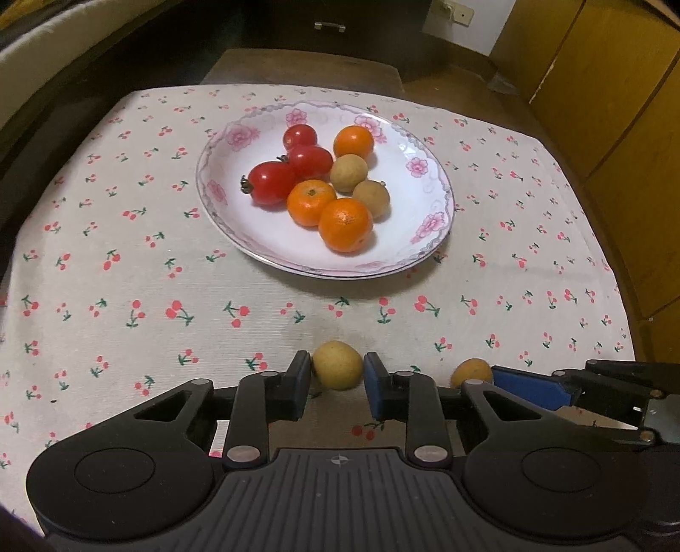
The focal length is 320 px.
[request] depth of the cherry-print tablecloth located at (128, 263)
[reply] around 181 mm
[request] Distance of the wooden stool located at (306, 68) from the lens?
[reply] around 369 mm
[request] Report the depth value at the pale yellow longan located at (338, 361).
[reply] around 149 mm
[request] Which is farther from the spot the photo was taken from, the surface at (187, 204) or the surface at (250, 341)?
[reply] the surface at (187, 204)
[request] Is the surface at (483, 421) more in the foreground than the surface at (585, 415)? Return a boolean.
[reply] true
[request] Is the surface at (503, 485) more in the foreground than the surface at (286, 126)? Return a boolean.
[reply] true
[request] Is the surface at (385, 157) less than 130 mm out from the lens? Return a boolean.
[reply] false
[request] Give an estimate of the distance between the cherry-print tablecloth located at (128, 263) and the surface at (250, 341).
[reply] around 102 mm
